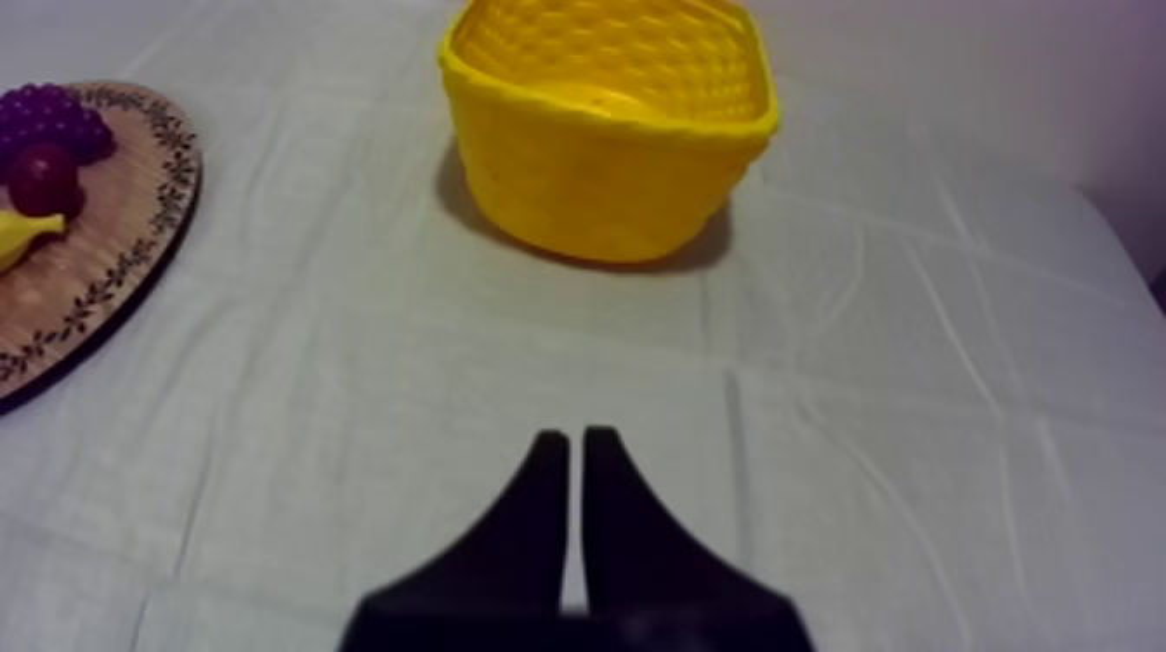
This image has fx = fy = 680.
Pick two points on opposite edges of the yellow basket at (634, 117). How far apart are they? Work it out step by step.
Actual size ≈ 15.9 cm
Edges: (457, 130), (774, 130)
Size in the image = 774 - 457 = 317 px
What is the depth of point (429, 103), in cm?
45.1
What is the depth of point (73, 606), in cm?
19.0
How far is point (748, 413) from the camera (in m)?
0.334
